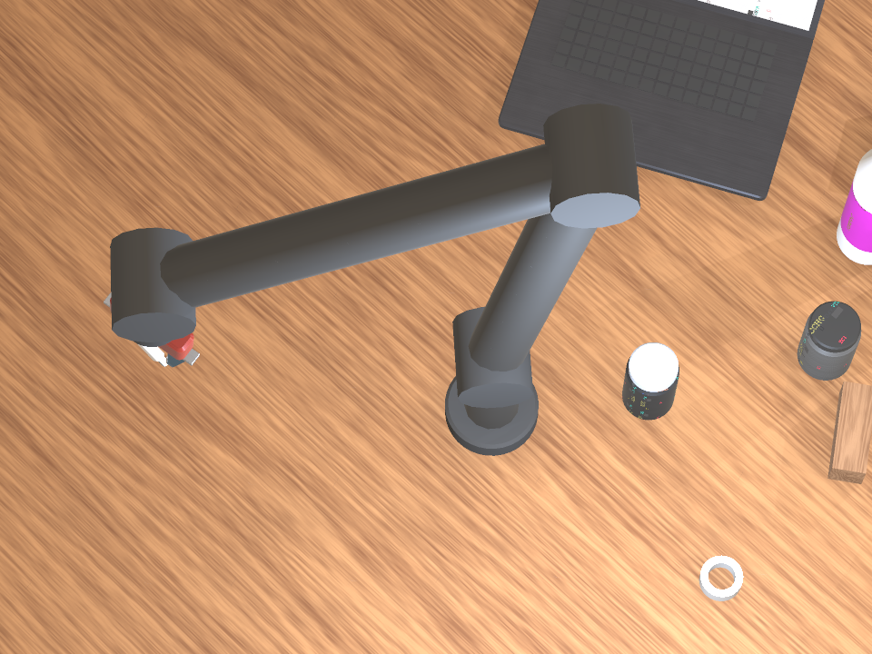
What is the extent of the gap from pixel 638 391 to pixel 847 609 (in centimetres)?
35.2

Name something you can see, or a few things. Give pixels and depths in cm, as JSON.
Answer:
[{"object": "jar", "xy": [829, 341], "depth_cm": 312.5}]

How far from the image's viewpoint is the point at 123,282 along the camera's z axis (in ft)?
8.83

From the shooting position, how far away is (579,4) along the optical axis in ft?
11.12

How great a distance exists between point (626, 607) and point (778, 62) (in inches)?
28.69

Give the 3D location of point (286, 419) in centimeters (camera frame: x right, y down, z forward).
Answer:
(-17.9, 11.1, 321.4)

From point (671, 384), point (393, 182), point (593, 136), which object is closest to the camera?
point (593, 136)

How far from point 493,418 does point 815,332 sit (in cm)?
38.8

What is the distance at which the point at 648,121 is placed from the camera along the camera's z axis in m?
3.33

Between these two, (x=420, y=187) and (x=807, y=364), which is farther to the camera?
(x=807, y=364)

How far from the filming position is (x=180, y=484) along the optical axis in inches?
125.47

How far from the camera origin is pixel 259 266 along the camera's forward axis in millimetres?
2648

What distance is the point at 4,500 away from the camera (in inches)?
125.29

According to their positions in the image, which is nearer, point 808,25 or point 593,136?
point 593,136

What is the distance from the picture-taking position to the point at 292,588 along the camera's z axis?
10.303 ft

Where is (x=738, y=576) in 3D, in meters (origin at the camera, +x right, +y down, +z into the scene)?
(0.351, 0.290, 3.119)

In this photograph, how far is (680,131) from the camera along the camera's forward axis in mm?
3328

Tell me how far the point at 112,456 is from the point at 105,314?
182 millimetres
